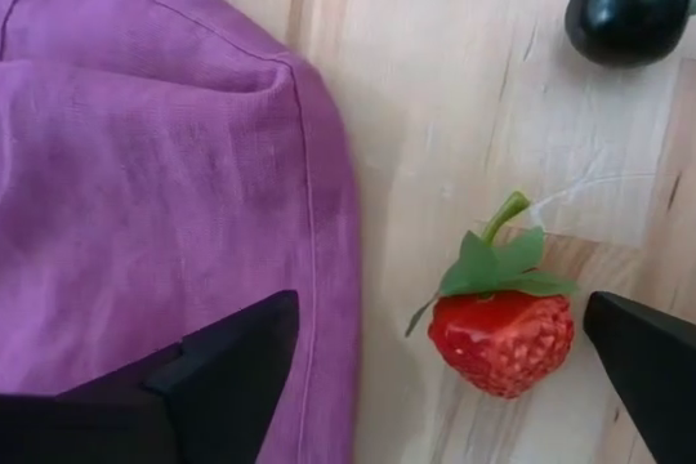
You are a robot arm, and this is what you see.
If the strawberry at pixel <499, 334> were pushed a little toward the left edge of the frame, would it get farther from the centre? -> No.
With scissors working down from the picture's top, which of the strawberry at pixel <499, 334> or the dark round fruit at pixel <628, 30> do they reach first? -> The dark round fruit.
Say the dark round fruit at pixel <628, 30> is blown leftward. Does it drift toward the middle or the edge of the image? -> The middle.
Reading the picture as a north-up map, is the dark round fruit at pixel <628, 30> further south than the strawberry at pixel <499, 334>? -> No.
